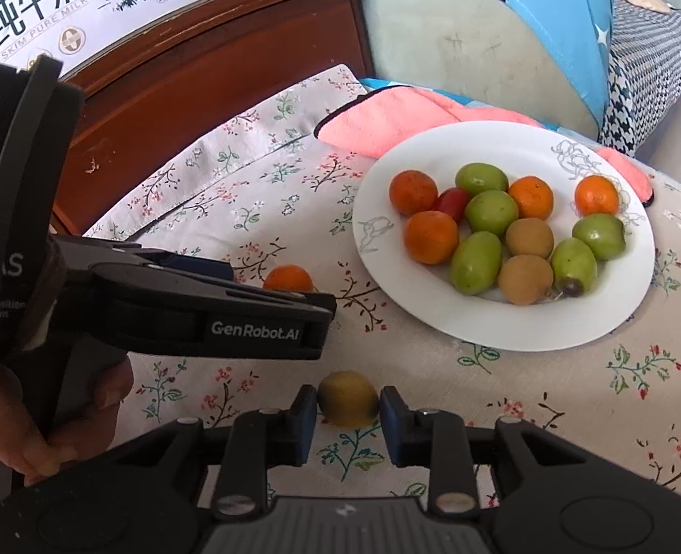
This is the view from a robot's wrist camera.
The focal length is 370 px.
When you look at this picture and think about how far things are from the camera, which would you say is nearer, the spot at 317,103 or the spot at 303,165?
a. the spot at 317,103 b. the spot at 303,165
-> b.
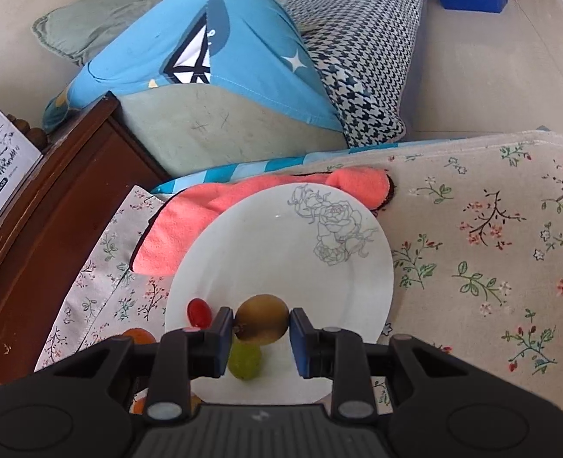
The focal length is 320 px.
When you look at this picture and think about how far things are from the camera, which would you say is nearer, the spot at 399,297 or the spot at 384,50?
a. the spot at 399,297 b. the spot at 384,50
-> a.
